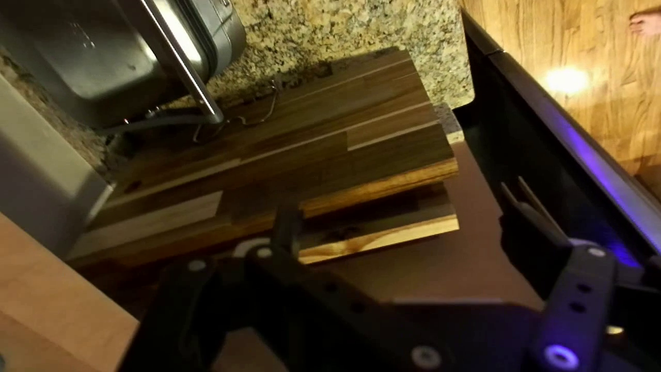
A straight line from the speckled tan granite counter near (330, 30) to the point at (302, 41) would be 4.9 cm long.
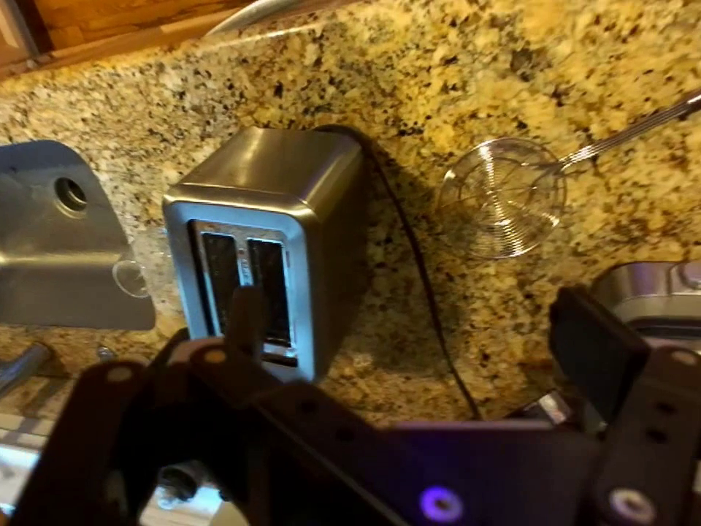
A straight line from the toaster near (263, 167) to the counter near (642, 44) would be 39.4 cm long.
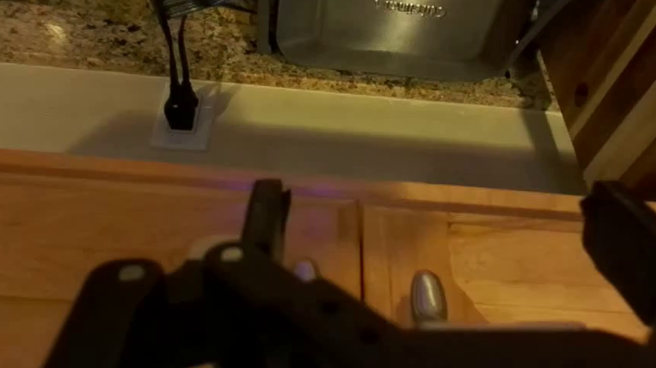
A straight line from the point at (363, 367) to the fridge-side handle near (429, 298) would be 16.7 cm long.
